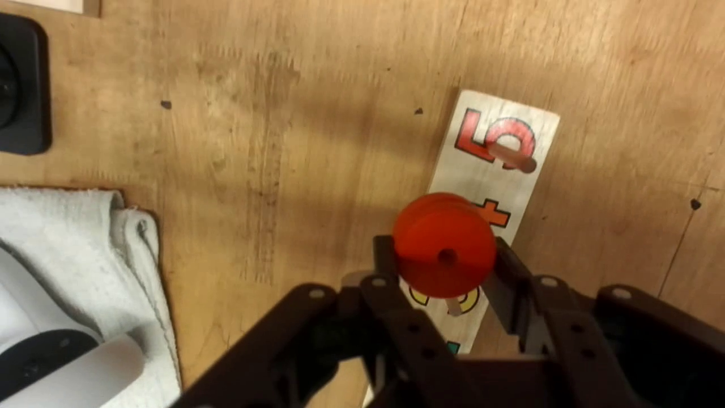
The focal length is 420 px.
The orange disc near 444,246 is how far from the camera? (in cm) about 14.8 cm
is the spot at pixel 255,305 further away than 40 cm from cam nope
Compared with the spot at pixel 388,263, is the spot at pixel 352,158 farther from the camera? yep
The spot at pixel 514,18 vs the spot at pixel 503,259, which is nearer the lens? the spot at pixel 503,259
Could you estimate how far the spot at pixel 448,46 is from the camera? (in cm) about 21.9 cm
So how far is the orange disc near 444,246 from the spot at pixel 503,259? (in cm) about 2.1 cm
